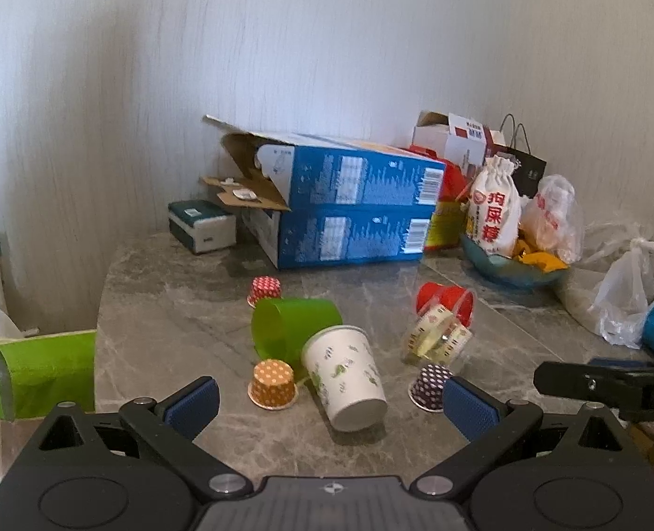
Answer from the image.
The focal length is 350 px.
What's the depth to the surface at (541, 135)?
The depth is 93.2 cm.
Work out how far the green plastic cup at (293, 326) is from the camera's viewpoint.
I'd estimate 34.0 cm.
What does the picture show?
A robot gripper faces a grey marble-look table with cups, small patterned paper cupcake cases, blue boxes and bags on it.
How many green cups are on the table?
One
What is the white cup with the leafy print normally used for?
Holding drinks
